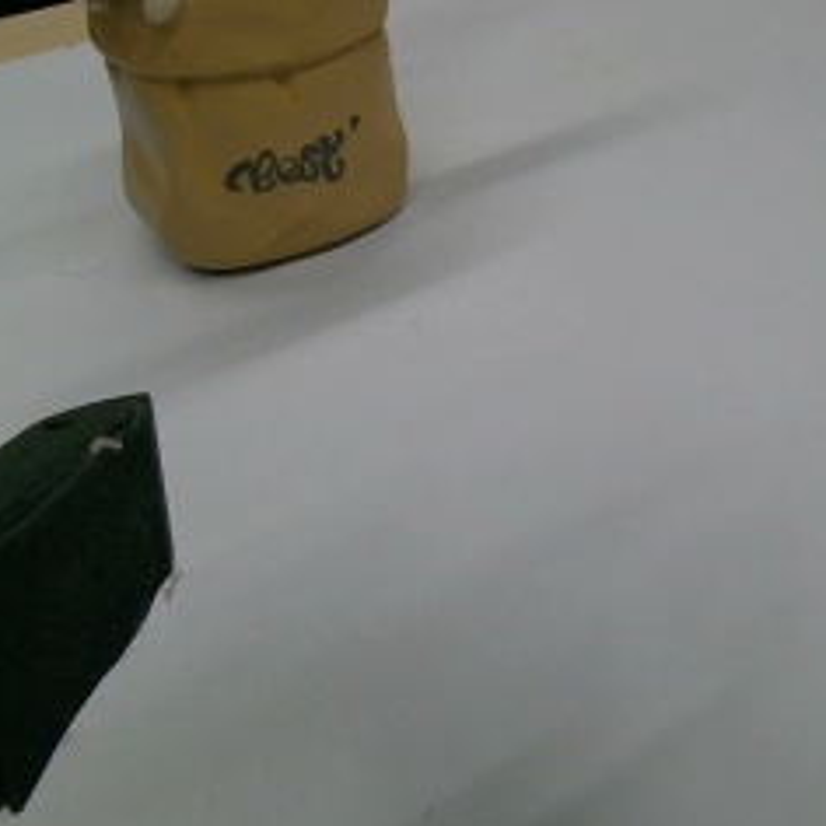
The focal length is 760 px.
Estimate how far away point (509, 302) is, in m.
0.21
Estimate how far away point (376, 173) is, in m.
0.22
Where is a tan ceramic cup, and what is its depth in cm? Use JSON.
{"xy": [253, 78], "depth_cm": 18.3}
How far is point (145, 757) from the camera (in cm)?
13.9
